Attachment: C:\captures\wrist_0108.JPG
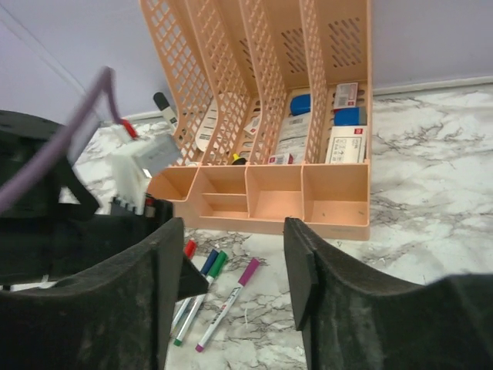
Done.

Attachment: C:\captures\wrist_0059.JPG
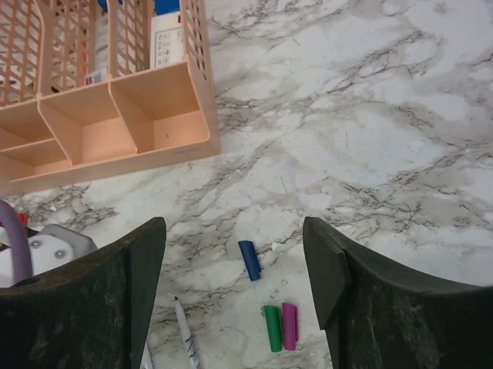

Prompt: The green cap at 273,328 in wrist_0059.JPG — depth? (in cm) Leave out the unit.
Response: 28.4

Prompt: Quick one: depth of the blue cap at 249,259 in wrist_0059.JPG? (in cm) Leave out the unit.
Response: 30.4

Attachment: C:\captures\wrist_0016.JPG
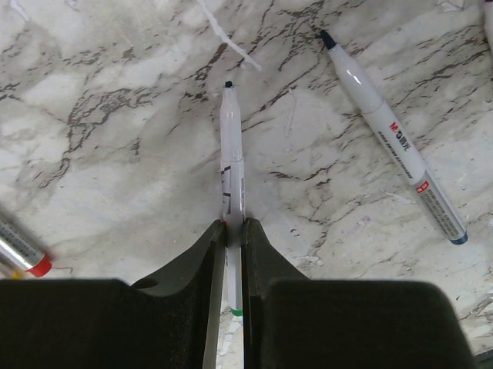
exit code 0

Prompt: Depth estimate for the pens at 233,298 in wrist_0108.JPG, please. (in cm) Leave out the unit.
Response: 41.7

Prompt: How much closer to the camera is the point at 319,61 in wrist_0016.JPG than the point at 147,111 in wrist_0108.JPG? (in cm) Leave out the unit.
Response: 66.5

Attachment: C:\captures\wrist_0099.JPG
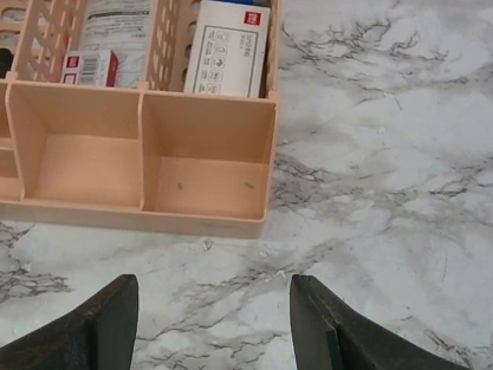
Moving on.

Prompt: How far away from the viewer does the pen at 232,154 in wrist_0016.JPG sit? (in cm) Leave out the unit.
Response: 12.7

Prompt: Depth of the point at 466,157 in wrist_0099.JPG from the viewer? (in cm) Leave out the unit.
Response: 38.0

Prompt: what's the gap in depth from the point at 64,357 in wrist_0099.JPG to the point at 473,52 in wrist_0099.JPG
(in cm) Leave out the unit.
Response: 33.9

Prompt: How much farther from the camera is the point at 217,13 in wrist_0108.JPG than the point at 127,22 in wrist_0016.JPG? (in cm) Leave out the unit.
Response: 40.5

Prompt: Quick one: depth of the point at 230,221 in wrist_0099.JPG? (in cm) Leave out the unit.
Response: 31.0

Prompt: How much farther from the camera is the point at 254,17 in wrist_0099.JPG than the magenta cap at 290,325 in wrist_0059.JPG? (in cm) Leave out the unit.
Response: 8.7

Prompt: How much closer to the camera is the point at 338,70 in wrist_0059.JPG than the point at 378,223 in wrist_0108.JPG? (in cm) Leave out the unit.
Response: 6.8

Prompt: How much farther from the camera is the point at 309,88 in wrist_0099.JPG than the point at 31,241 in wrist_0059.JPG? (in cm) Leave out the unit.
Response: 20.0

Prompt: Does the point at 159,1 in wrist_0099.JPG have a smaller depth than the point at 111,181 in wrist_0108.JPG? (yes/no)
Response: Yes

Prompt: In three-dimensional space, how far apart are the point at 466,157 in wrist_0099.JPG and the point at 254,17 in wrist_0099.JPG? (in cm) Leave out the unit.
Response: 20.2

